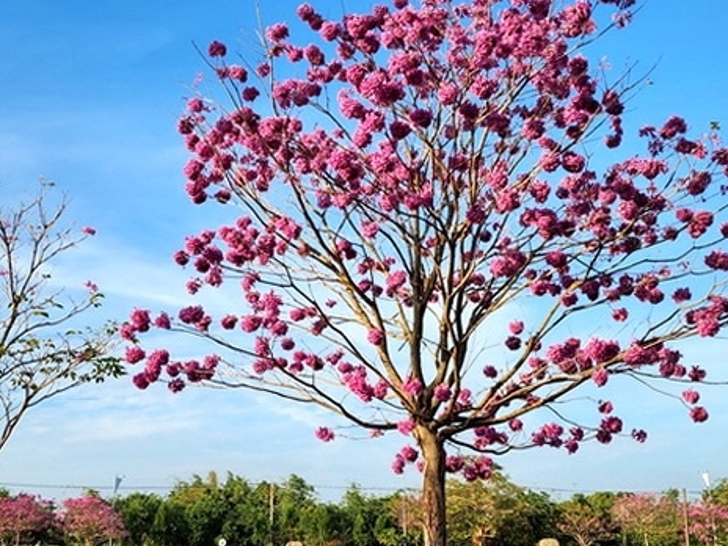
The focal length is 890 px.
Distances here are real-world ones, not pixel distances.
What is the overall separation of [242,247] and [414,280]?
5.45ft

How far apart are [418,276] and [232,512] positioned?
2531 centimetres

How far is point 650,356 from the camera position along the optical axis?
756cm

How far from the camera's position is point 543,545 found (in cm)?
1095

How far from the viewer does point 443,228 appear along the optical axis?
25.5 feet

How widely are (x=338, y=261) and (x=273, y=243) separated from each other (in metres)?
0.61

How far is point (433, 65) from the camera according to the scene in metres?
7.88

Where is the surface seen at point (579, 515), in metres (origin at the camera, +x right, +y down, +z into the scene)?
(6.88, 7.75, 28.68)

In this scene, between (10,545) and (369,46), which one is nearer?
(369,46)

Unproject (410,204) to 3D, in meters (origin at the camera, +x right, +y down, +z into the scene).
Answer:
(0.39, -0.59, 7.66)

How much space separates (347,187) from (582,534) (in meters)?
24.0

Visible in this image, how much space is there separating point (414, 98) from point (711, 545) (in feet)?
84.3

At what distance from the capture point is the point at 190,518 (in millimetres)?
30485

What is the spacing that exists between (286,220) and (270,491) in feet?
84.0

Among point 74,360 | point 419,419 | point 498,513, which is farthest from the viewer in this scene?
point 498,513

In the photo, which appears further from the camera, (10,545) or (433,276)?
(10,545)

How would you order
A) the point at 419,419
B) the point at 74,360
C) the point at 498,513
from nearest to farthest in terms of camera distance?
the point at 419,419
the point at 74,360
the point at 498,513

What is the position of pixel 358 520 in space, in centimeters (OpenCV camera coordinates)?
(-20, 829, 2977)

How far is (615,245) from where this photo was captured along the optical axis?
7.89 metres

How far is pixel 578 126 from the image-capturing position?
776cm

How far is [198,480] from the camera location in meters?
36.0

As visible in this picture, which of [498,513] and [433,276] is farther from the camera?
[498,513]

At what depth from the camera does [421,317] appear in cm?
783
